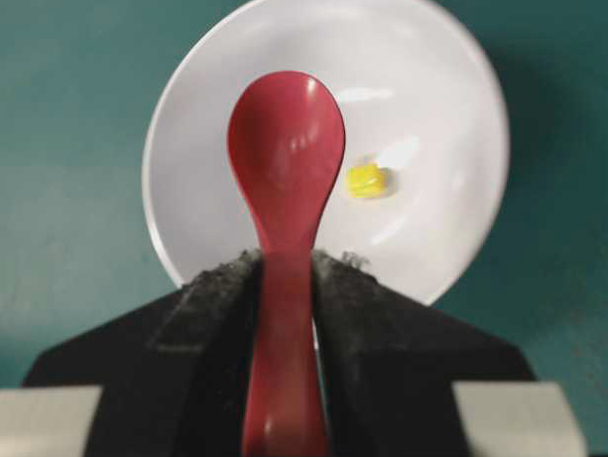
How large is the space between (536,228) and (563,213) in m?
0.014

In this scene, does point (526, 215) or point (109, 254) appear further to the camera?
point (109, 254)

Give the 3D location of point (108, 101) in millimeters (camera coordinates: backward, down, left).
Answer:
(-382, -75, 116)

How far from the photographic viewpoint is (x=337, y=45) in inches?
12.24

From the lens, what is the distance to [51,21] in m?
0.400

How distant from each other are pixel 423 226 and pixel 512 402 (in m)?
0.227

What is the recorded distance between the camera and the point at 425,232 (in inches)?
11.73

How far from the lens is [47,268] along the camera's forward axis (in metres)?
0.383

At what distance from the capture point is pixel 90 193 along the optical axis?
37.9 centimetres

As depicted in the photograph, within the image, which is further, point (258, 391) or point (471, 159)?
point (471, 159)

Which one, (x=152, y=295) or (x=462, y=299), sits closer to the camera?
(x=462, y=299)

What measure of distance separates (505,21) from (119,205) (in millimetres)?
230

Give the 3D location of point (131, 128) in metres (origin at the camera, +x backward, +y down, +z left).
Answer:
(-0.375, -0.058, 0.101)

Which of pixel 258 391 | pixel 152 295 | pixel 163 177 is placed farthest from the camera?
pixel 152 295

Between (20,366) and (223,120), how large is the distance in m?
0.200

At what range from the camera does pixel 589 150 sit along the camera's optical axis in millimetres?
303

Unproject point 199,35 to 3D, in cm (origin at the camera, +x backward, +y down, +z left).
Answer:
(-36.8, -11.0, 5.9)

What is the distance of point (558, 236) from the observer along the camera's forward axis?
0.302 metres

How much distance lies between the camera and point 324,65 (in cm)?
31.7

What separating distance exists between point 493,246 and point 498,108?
75mm

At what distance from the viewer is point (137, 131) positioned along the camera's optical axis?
0.374 meters

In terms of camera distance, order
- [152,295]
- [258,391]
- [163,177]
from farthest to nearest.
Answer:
[152,295], [163,177], [258,391]

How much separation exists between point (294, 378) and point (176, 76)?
0.613 ft
